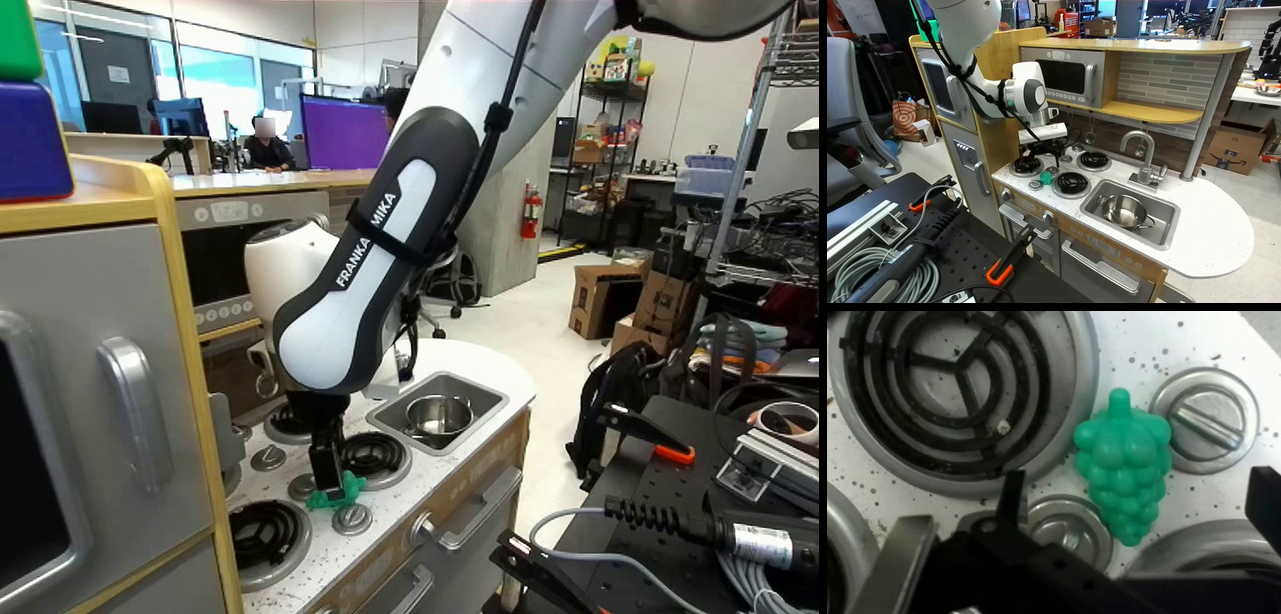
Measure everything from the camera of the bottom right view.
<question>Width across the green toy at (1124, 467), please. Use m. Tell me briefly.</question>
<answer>The green toy at (1124, 467) has a width of 0.05 m.</answer>
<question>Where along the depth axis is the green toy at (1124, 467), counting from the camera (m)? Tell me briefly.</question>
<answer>Along the camera's viewing axis, the green toy at (1124, 467) is 0.18 m out.</answer>
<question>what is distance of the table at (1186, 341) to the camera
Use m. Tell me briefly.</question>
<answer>In camera coordinates, the table at (1186, 341) has a depth of 0.20 m.</answer>
